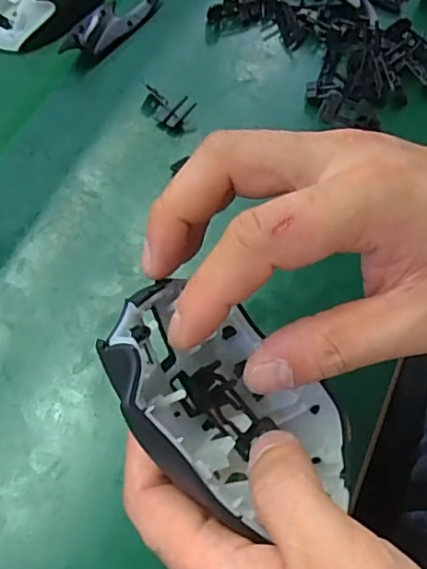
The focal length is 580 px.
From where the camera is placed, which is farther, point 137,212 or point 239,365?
point 137,212

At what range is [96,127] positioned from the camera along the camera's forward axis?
16.45 inches

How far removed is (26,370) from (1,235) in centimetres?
9.3

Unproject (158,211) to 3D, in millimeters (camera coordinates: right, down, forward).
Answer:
(-21, -27, 215)

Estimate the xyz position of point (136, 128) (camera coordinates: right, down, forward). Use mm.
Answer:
(-55, -112, 419)

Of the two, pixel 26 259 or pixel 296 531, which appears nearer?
pixel 296 531

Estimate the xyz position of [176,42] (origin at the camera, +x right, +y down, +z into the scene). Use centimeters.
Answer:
(-2.9, -18.7, 45.3)

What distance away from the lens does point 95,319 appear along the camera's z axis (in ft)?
1.165

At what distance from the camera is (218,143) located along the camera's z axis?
8.09 inches

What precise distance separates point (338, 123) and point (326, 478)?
0.909 ft

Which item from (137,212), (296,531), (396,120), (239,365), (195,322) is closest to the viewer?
(296,531)

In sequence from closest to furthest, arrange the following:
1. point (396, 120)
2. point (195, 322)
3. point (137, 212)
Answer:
point (195, 322) < point (137, 212) < point (396, 120)

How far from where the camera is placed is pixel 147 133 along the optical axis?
1.372 feet

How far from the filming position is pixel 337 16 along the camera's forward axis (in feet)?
1.485

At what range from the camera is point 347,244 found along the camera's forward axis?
0.195 metres

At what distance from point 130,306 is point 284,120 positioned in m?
0.267

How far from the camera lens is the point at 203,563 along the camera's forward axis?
0.622 feet

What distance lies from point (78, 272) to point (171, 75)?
0.561ft

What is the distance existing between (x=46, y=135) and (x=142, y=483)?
287mm

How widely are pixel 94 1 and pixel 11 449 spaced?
35.3cm

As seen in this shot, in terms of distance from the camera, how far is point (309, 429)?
23.9 centimetres

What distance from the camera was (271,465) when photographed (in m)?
0.197

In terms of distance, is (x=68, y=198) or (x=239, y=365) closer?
(x=239, y=365)
